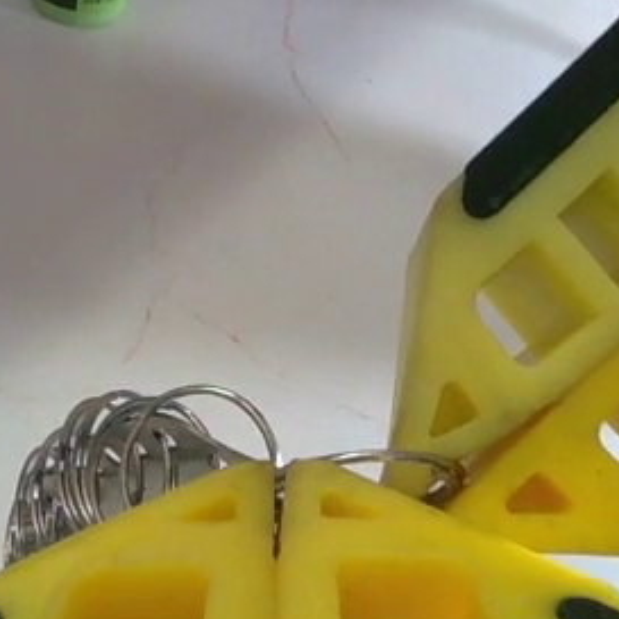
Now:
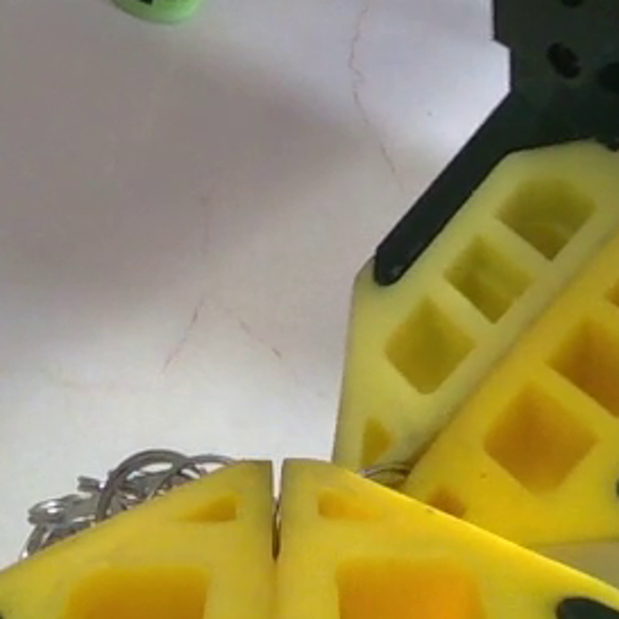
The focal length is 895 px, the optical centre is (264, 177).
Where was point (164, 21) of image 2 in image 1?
[91, 25]
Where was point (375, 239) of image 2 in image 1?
[325, 213]
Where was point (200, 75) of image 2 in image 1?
[134, 74]
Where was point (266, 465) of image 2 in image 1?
on the gripper
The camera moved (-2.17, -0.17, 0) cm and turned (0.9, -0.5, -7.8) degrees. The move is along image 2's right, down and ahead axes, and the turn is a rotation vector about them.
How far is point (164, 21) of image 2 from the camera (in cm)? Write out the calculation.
In image 1: (91, 25)
Lens distortion: small
Corrected for the turn = (91, 25) rotated by (-0.9, 0.5, 7.8) degrees = (121, 18)
Shift in x = 121 - 164 = -43 px
Pixels from centre = 121 - 264 = -143 px
Depth = (focal length * move right - pixels from centre * move ahead) / shift = (895 * (-2.17) - (-143) * 0) / (-43) = (-1942.15 - 0) / (-43) = -1942.15 / (-43) = 45.2 cm
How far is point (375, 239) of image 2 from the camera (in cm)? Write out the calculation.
In image 1: (325, 213)
Lens distortion: small
Corrected for the turn = (325, 213) rotated by (-0.9, 0.5, 7.8) degrees = (326, 236)
Shift in x = 326 - 375 = -49 px
Pixels from centre = 326 - 264 = 62 px
Depth = (focal length * move right - pixels from centre * move ahead) / shift = (895 * (-2.17) - 62 * 0) / (-49) = (-1942.15 - 0) / (-49) = -1942.15 / (-49) = 39.6 cm
